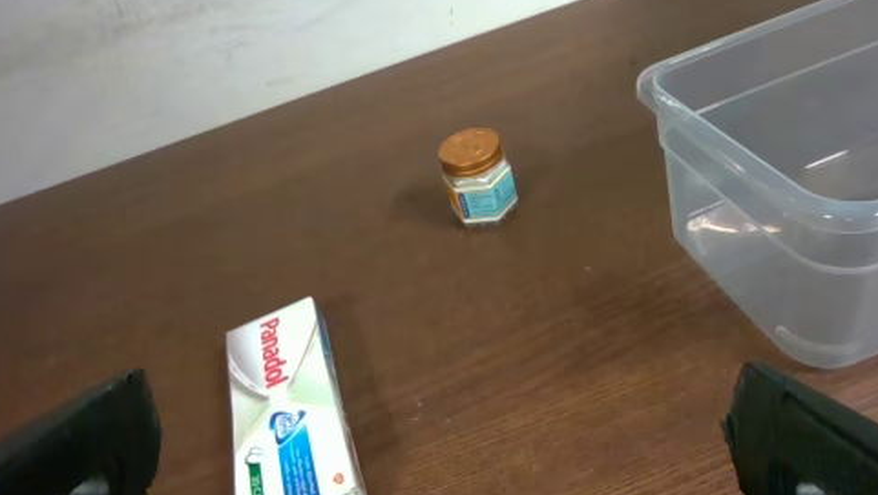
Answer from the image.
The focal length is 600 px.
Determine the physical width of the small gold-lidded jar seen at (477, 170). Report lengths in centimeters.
roughly 4.0cm
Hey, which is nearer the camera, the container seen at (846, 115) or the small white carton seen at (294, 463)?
the small white carton
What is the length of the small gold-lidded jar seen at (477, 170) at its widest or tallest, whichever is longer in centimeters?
It's about 6.1cm long.
